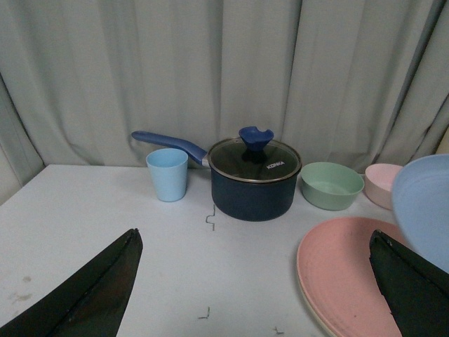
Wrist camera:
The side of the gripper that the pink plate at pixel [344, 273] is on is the right.
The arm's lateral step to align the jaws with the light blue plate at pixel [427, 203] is 0.24 m right.
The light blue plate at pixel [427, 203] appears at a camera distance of 0.34 m.
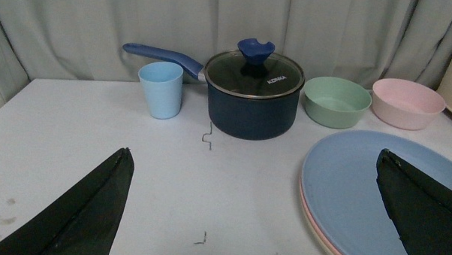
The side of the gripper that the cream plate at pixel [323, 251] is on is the right.
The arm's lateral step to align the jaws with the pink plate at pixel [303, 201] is 0.09 m right.
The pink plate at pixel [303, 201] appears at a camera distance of 0.37 m.
